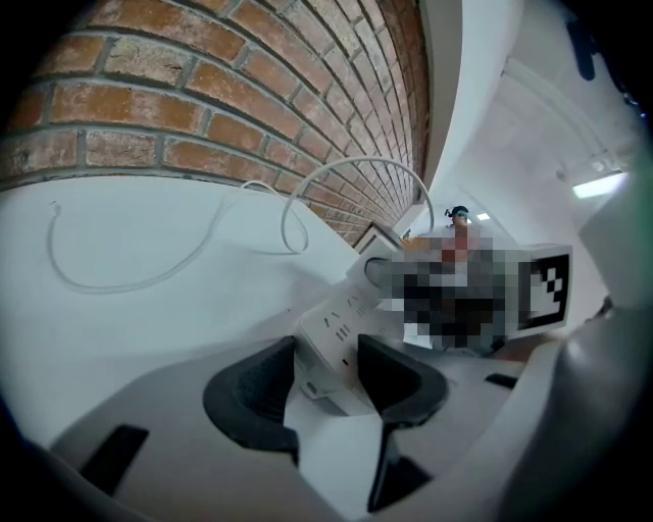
What's the depth of pixel column 446, row 139 in this frame (centimetres)?
Around 59.5 cm.
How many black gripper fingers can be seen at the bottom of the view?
There are two black gripper fingers.
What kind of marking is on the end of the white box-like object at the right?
It has a black-and-white marker made of blocky squares.
How far does the power strip at column 342, row 325 sit from pixel column 446, row 139 (centimetres)?
Around 108.6 cm.
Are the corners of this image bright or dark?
Dark
is pixel column 457, row 188 nearer to camera compared to the power strip at column 342, row 325
(yes/no)
No.
